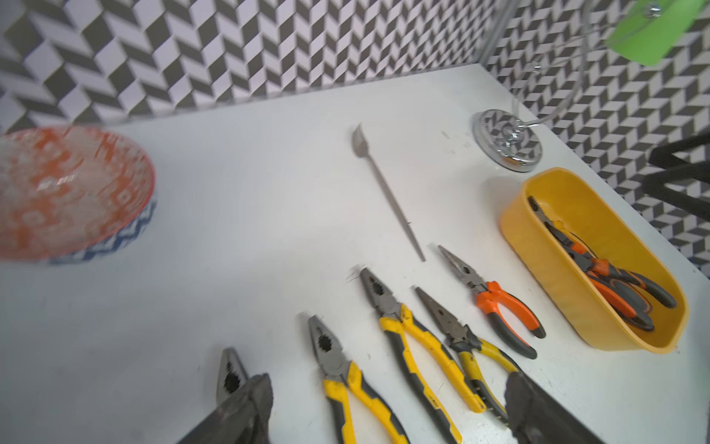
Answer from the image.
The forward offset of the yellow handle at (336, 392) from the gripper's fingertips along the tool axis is 7.1 cm.
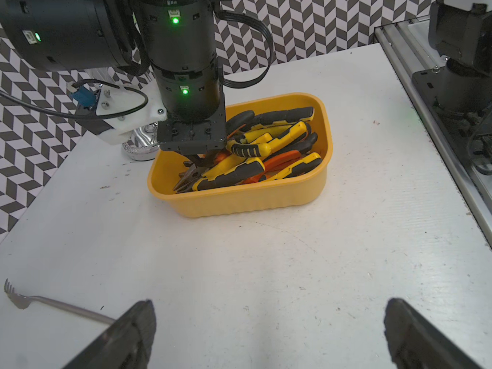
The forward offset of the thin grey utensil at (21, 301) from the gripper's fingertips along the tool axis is 15.7 cm.
